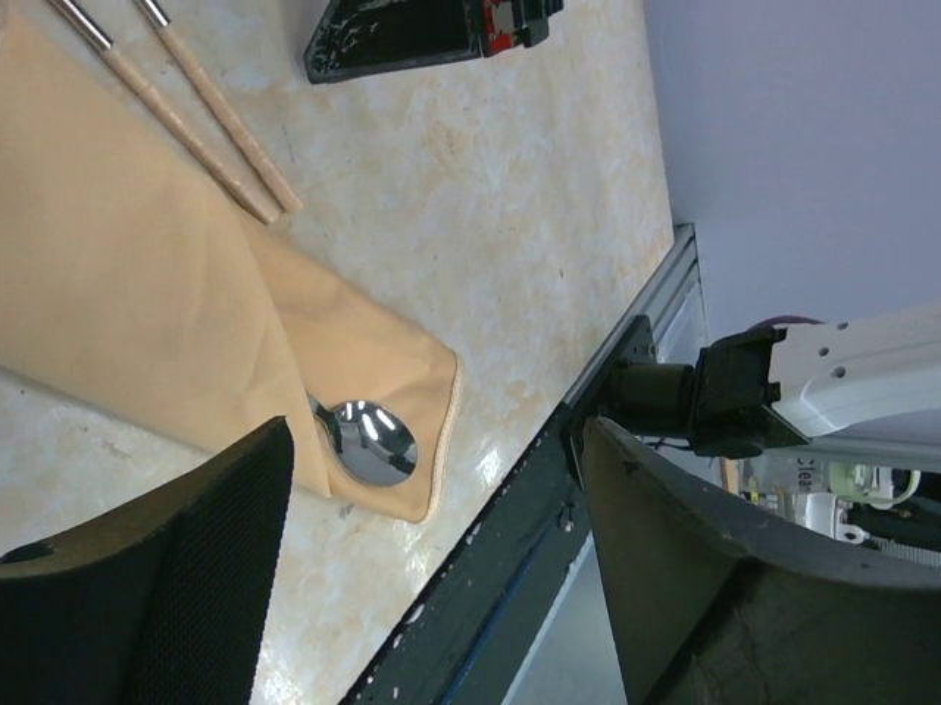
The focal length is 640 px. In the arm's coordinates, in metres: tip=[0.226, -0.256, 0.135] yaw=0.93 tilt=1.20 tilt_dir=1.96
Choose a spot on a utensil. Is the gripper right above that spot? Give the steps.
Utensil: pixel (369, 434)
Going straight down, the gripper lands at: (193, 421)
Gap right in the image ≈ 0.084 m
Gap up in the image ≈ -0.009 m
Image right, in the arm's axes = (cos(yaw), sin(yaw)) = (cos(0.93), sin(0.93)) = (0.598, 0.802)
Image up, in the arm's axes = (-sin(yaw), cos(yaw)) = (-0.802, 0.598)
Move = gap right × image right + gap up × image up = 0.084 × (0.598, 0.802) + (-0.009) × (-0.802, 0.598) = (0.057, 0.062) m
New position = tip + move = (0.226, -0.256) + (0.057, 0.062) = (0.283, -0.194) m
Length of the move = √(0.057² + 0.062²) = 0.084 m
Lined up (within 0.02 m)? 0.084 ≥ 0.02, so no
